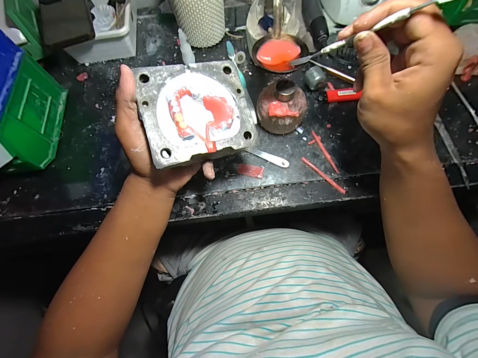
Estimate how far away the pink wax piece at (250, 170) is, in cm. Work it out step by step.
Edges: (237, 168), (263, 173)
Physical size parallel to the image plane ~ 4.1 cm
Size in the image = sqrt((263 - 237)**2 + (173 - 168)**2) = 26 px
Focal length ~ 220 px
Distance from the camera = focal length * physical size / size in the image = 220 * 4.1 / 26 = 34.7 cm
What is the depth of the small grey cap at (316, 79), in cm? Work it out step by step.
Edges: (315, 65), (315, 90)
Physical size parallel to the image plane ~ 4.4 cm
Size in the image = 90 - 65 = 25 px
Distance from the camera = focal length * physical size / size in the image = 220 * 4.4 / 25 = 38.7 cm
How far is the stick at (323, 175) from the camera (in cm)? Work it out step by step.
Edges: (301, 158), (345, 193)
Physical size parallel to the image plane ~ 8.6 cm
Size in the image = sqrt((345 - 301)**2 + (193 - 158)**2) = 56 px
Distance from the camera = focal length * physical size / size in the image = 220 * 8.6 / 56 = 33.8 cm
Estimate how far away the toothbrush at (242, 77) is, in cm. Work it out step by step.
Edges: (227, 41), (256, 124)
Physical size parallel to the image plane ~ 16.1 cm
Size in the image = sqrt((256 - 227)**2 + (124 - 41)**2) = 88 px
Distance from the camera = focal length * physical size / size in the image = 220 * 16.1 / 88 = 40.3 cm
